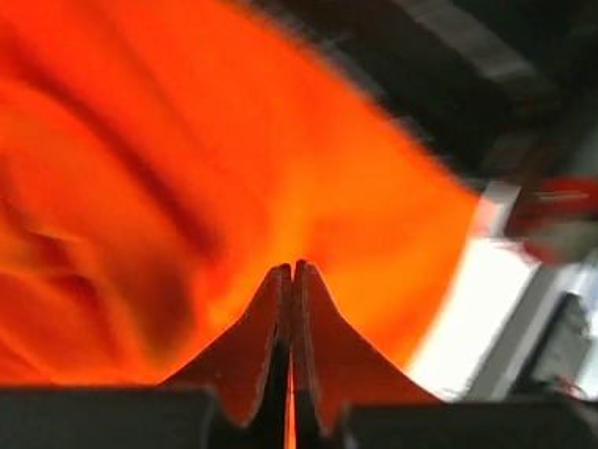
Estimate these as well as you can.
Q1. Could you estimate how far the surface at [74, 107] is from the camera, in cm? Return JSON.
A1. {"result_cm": 14.6}

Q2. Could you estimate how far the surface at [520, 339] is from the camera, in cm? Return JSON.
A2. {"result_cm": 41.4}

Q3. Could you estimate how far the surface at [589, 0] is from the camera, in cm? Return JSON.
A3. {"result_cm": 9.7}

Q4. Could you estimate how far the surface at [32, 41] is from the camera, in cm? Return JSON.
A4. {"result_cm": 14.0}

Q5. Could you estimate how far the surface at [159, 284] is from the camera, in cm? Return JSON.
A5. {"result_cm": 15.9}

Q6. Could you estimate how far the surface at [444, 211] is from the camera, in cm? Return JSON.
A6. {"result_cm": 20.9}

